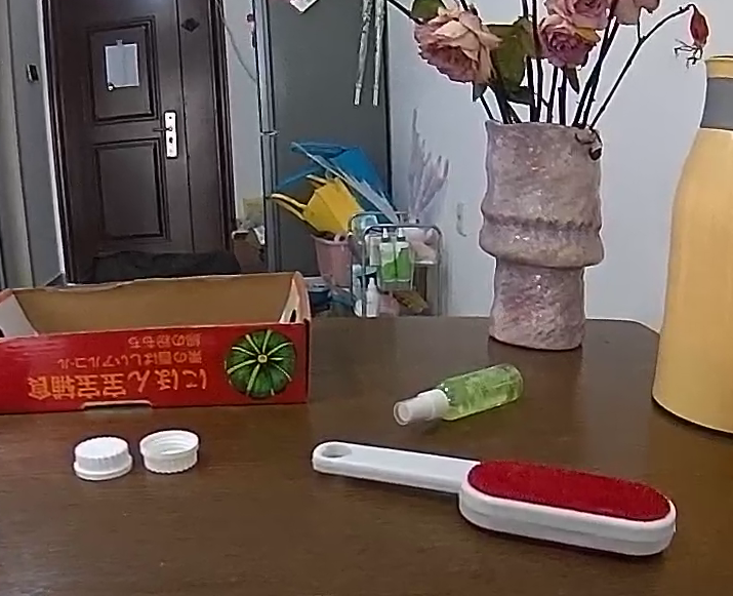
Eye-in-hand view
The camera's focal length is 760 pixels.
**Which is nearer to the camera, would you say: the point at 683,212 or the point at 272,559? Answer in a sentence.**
Looking at the point at 683,212 and the point at 272,559, what sits nearer the lens is the point at 272,559.

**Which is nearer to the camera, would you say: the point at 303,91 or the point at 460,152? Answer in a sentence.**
Looking at the point at 303,91 and the point at 460,152, what sits nearer the lens is the point at 460,152.

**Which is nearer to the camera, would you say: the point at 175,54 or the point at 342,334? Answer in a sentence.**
Looking at the point at 175,54 and the point at 342,334, what sits nearer the lens is the point at 342,334.

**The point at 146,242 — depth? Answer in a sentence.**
The scene depth at the point at 146,242 is 15.9 ft.

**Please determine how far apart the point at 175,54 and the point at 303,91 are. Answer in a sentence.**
The distance separating the point at 175,54 and the point at 303,91 is roughly 6.1 ft.

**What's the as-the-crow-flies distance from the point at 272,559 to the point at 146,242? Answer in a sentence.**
The segment joining the point at 272,559 and the point at 146,242 has a length of 15.4 ft.

